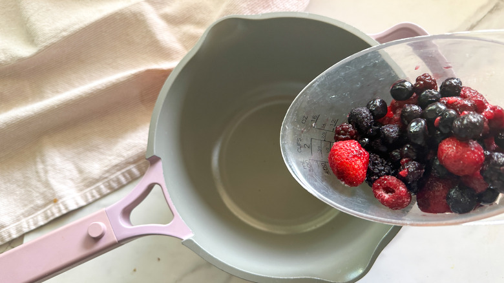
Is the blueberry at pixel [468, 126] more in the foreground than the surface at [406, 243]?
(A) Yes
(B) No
(A) Yes
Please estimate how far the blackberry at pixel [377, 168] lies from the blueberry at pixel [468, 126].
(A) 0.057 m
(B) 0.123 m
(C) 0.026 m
(A) 0.057 m
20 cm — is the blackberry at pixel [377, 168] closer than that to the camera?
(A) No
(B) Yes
(A) No
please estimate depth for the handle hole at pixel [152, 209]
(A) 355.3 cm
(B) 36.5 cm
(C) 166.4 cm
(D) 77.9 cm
(B) 36.5 cm
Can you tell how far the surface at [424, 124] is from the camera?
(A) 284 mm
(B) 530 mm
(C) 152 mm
(A) 284 mm
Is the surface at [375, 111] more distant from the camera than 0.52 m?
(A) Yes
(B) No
(B) No
